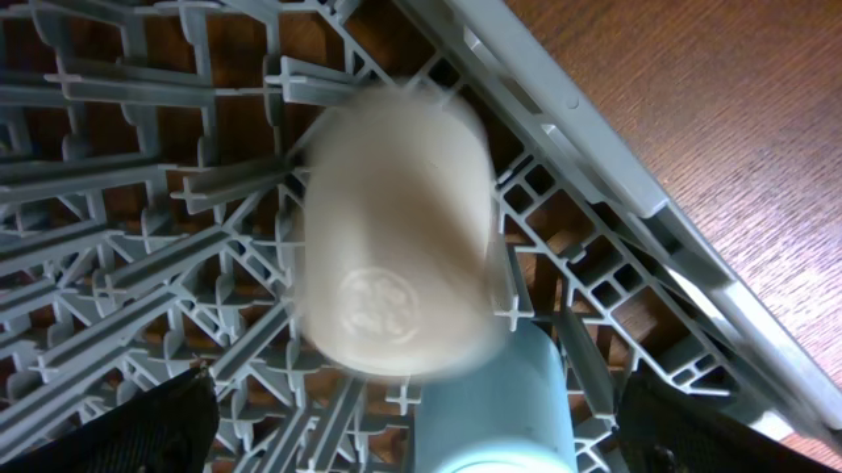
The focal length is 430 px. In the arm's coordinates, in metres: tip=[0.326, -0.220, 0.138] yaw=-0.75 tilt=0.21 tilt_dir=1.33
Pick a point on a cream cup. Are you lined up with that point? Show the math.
Cream cup: pixel (396, 237)
Where the gripper would land: (432, 309)
Offset right in the picture: about -0.011 m
Offset up in the picture: about 0.024 m
Picture right, in the arm's axes = (cos(yaw), sin(yaw)) = (cos(-0.75), sin(-0.75)) = (0.732, -0.682)
Picture up, in the arm's axes = (-sin(yaw), cos(yaw)) = (0.682, 0.732)
Move = offset right * picture right + offset up * picture up = -0.011 * (0.732, -0.682) + 0.024 * (0.682, 0.732) = (0.008, 0.025) m
Target = tip + move = (0.326, -0.220) + (0.008, 0.025) = (0.334, -0.195) m
Length of the move = sqrt(0.008^2 + 0.025^2) = 0.026 m
Lined up (within 0.02 m)? 0.026 >= 0.02, so no
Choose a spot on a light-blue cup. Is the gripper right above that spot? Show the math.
Light-blue cup: pixel (494, 400)
Where the gripper would land: (432, 309)
Offset right in the picture: about 0.023 m
Offset up in the picture: about -0.039 m
Picture right, in the arm's axes = (cos(yaw), sin(yaw)) = (cos(-0.75), sin(-0.75)) = (0.732, -0.682)
Picture up, in the arm's axes = (-sin(yaw), cos(yaw)) = (0.682, 0.732)
Move = offset right * picture right + offset up * picture up = 0.023 * (0.732, -0.682) + (-0.039) * (0.682, 0.732) = (-0.010, -0.044) m
Target = tip + move = (0.326, -0.220) + (-0.010, -0.044) = (0.316, -0.264) m
Length of the move = sqrt((-0.010)^2 + (-0.044)^2) = 0.045 m
Lined up (within 0.02 m)? 0.045 >= 0.02, so no
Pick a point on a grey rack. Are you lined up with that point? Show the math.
Grey rack: pixel (120, 197)
Where the gripper would land: (432, 309)
Offset right in the picture: about -0.185 m
Offset up in the picture: about 0.018 m
Picture right, in the arm's axes = (cos(yaw), sin(yaw)) = (cos(-0.75), sin(-0.75)) = (0.732, -0.682)
Picture up, in the arm's axes = (-sin(yaw), cos(yaw)) = (0.682, 0.732)
Move = offset right * picture right + offset up * picture up = -0.185 * (0.732, -0.682) + 0.018 * (0.682, 0.732) = (-0.123, 0.139) m
Target = tip + move = (0.326, -0.220) + (-0.123, 0.139) = (0.203, -0.081) m
Length of the move = sqrt((-0.123)^2 + 0.139^2) = 0.186 m
Lined up (within 0.02 m)? 0.186 >= 0.02, so no
